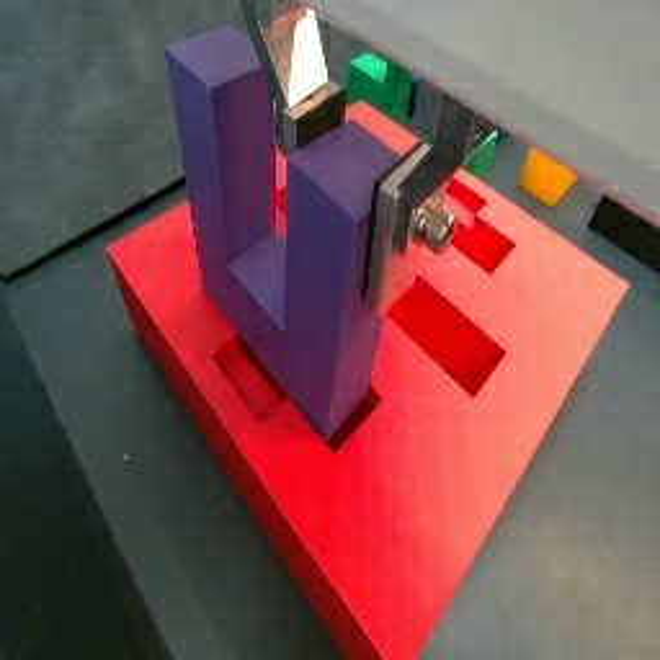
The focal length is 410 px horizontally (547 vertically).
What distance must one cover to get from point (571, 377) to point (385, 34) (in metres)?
0.19

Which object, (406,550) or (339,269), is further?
(406,550)

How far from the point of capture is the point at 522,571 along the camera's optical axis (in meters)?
0.21

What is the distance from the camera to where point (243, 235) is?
19.2 centimetres

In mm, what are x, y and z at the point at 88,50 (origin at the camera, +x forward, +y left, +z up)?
(322, 188, 171)

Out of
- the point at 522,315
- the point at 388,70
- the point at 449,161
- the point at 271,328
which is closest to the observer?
the point at 449,161

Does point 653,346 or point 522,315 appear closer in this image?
point 522,315

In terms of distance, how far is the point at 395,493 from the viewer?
0.17 m

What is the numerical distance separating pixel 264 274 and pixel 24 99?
249 mm

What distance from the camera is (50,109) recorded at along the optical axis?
30.8 centimetres

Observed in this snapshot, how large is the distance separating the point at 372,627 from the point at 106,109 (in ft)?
1.13

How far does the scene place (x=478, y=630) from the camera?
7.75 inches

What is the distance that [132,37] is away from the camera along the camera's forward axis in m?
0.34

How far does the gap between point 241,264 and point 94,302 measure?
0.16m

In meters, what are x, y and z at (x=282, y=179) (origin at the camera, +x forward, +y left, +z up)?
(0.286, 0.028, 0.082)

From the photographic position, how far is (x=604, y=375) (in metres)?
0.28

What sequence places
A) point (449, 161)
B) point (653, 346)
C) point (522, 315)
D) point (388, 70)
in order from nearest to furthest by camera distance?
1. point (449, 161)
2. point (522, 315)
3. point (653, 346)
4. point (388, 70)

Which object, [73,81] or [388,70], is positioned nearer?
[73,81]

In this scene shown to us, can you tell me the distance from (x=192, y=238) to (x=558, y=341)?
0.22m

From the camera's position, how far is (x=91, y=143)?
324mm

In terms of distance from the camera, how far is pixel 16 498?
0.16 meters

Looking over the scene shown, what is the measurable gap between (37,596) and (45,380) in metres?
0.15

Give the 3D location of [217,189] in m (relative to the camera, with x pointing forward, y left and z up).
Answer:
(0.171, 0.044, 0.046)
